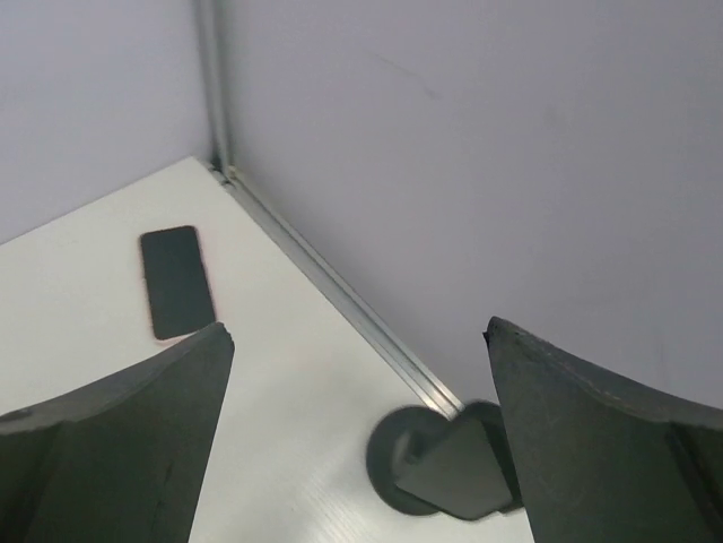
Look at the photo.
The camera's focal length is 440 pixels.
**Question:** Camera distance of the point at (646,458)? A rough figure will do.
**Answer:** 66 mm

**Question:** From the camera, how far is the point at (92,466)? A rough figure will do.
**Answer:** 73 mm

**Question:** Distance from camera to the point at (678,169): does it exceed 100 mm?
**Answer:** yep

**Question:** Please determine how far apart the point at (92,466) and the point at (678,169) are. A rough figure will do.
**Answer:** 290 mm

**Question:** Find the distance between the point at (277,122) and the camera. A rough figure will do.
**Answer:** 508 mm

